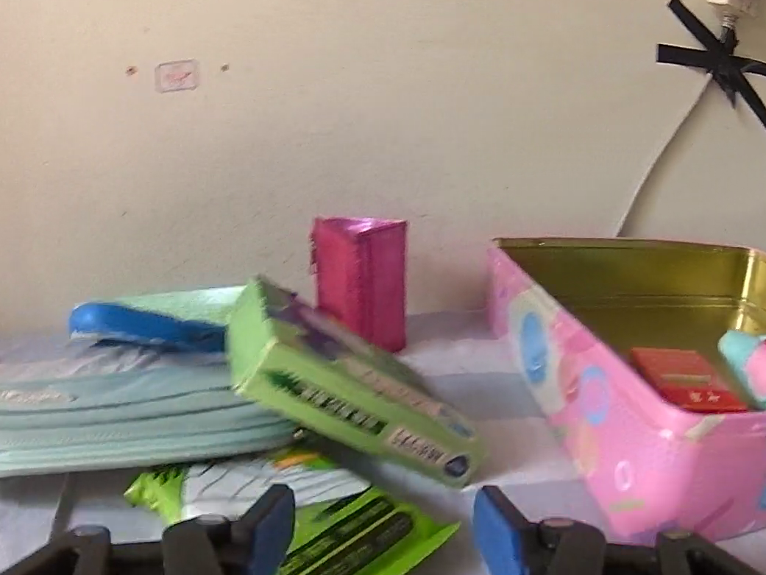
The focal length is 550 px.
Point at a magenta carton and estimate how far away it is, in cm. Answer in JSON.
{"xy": [360, 279], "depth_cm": 36.3}
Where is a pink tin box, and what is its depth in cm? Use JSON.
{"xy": [632, 441], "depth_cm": 21.1}
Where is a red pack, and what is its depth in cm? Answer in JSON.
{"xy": [683, 378], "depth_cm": 30.7}
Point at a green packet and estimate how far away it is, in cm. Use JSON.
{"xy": [353, 559], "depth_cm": 19.3}
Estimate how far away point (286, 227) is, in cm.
43.8
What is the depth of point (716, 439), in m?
0.19
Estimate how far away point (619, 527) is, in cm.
22.6
